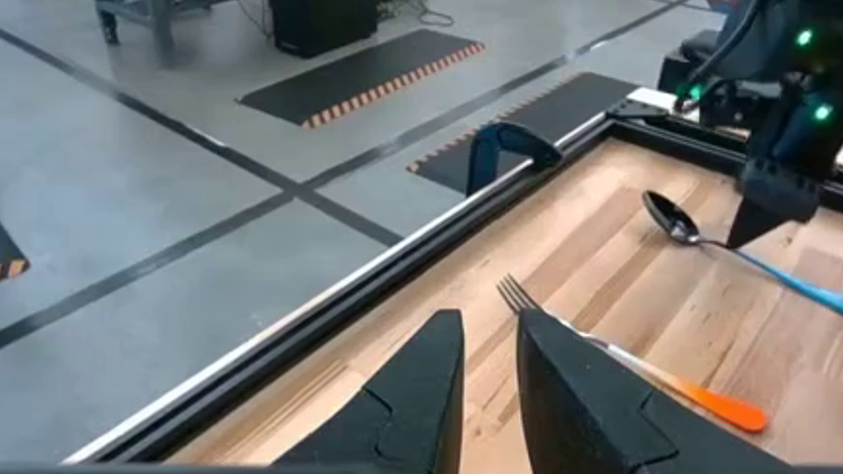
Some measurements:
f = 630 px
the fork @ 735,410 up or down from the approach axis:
Down.
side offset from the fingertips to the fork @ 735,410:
Right by 188 mm.
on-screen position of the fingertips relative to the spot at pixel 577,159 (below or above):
Below.
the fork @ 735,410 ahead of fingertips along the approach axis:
258 mm.
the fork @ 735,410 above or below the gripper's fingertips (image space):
Below.
